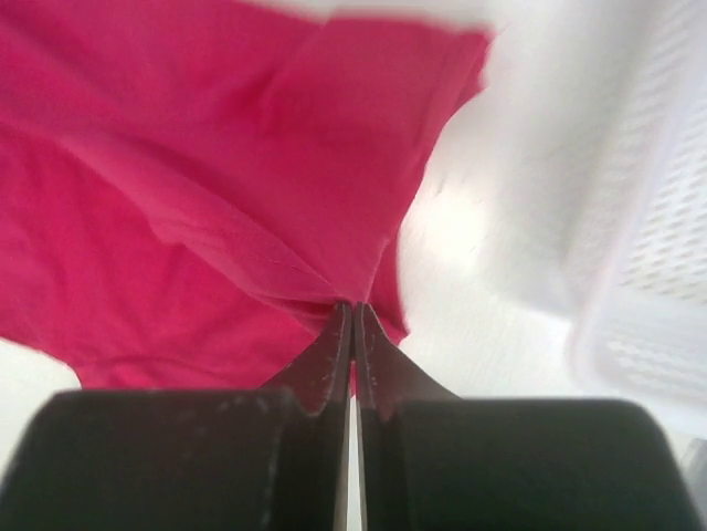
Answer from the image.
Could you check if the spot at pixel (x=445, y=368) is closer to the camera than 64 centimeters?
Yep

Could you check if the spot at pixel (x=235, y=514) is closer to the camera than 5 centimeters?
Yep

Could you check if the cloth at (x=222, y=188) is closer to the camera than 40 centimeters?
Yep

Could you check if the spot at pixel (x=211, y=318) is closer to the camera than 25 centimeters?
Nope

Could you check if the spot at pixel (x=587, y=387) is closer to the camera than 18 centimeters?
Nope

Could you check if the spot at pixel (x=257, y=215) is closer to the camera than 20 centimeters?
Nope

